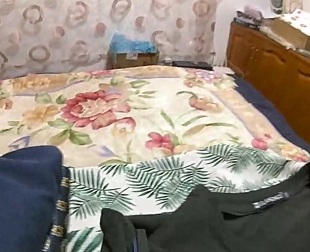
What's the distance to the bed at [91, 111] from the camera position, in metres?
0.863 m from the camera.
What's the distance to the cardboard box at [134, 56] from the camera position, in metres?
1.642 m from the camera.
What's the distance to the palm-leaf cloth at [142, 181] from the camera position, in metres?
0.513 m from the camera.
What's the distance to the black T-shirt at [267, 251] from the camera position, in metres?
0.186 m from the camera.
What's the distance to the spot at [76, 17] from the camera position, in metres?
1.566 m from the camera.
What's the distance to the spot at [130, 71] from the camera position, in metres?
1.196 m from the camera.
